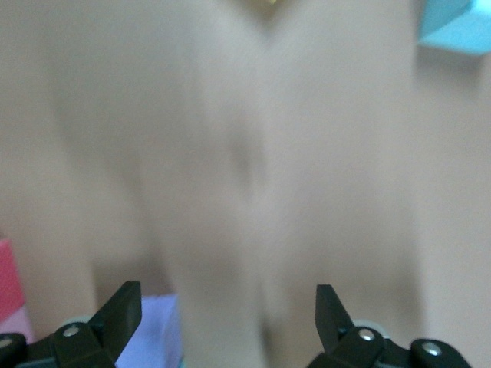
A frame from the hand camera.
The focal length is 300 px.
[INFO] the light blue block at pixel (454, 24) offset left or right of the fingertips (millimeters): 165 right
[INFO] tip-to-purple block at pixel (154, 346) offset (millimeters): 57 left, 58 down, 44 forward
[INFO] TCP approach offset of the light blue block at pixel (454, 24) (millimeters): 73
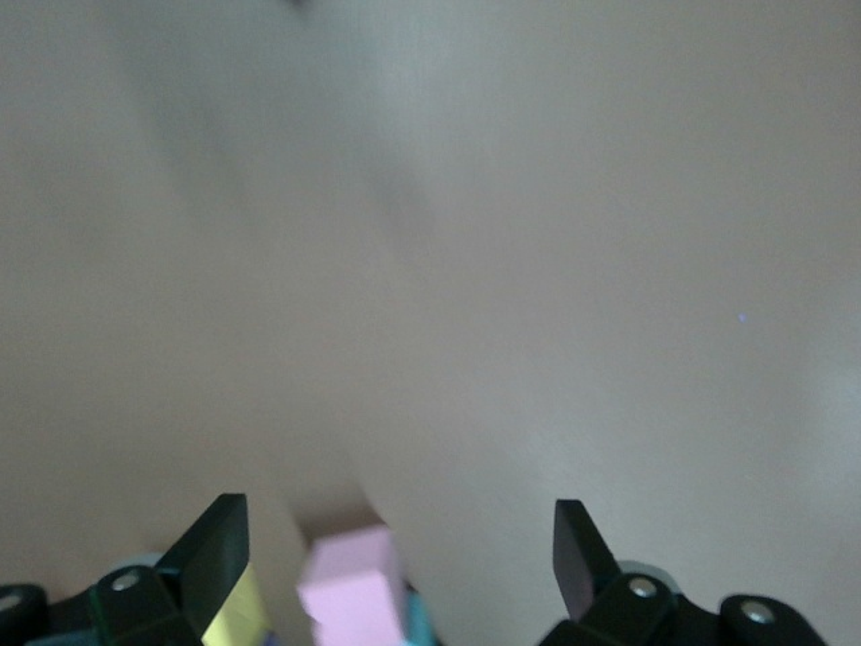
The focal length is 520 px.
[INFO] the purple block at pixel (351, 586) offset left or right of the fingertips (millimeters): 47 left
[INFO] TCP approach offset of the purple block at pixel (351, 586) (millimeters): 180
